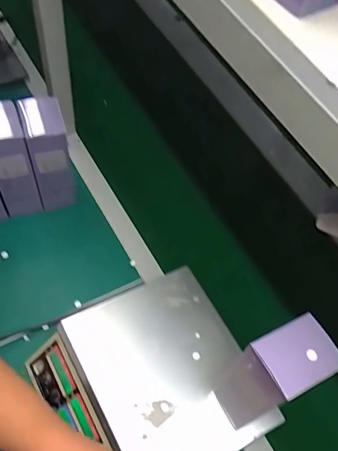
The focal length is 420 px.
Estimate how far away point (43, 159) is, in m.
0.723
